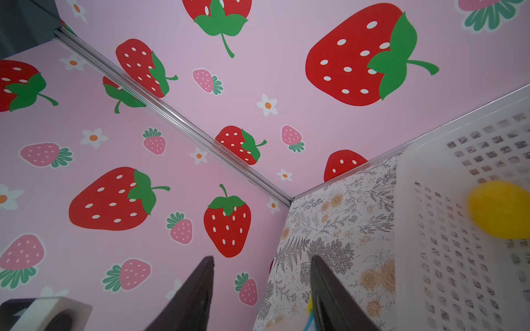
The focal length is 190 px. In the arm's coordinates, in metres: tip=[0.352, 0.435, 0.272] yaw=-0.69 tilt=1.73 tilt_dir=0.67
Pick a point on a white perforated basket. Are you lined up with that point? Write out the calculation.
White perforated basket: at (462, 272)
Where the gripper would land, going straight down: below the picture
Offset right in the picture ≈ 0.062 m
Offset up in the picture ≈ 0.074 m
Picture right, in the arm's axes = (cos(yaw), sin(yaw)) = (cos(-0.69), sin(-0.69)) = (0.771, -0.637)
Picture up, in the arm's axes = (-sin(yaw), cos(yaw)) = (0.637, 0.771)
Move = offset right × picture right + offset up × picture up = 0.062 × (0.771, -0.637) + 0.074 × (0.637, 0.771) = (0.095, 0.018) m
Target = tip + move = (0.352, 0.435) + (0.095, 0.018) = (0.447, 0.453) m
Length of the move = √(0.095² + 0.018²) = 0.097 m
Lined up (within 0.02 m)? 0.097 ≥ 0.02, so no
